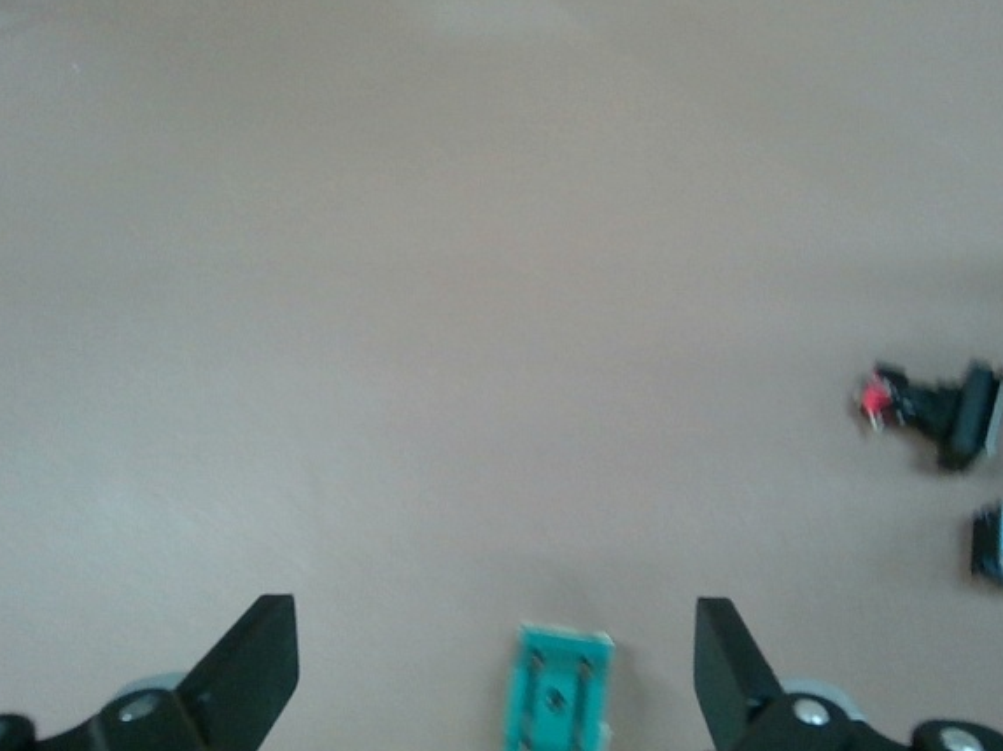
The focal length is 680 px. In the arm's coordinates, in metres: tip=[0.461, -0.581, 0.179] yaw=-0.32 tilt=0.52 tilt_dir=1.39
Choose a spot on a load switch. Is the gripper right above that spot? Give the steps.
Load switch: at (559, 716)
Where the gripper would land: (542, 656)
Offset right in the picture ~ 0.007 m
Offset up in the picture ~ -0.024 m
Picture right, in the arm's axes = (cos(yaw), sin(yaw)) = (cos(-0.32), sin(-0.32)) = (0.949, -0.315)
Picture up, in the arm's axes = (-sin(yaw), cos(yaw)) = (0.315, 0.949)
Move = offset right * picture right + offset up * picture up = 0.007 * (0.949, -0.315) + (-0.024) * (0.315, 0.949) = (-0.001, -0.025) m
New position = tip + move = (0.461, -0.581) + (-0.001, -0.025) = (0.460, -0.606) m
Length of the move = sqrt((-0.001)**2 + (-0.025)**2) = 0.025 m
Lined up (within 0.02 m)? 0.025 >= 0.02, so no
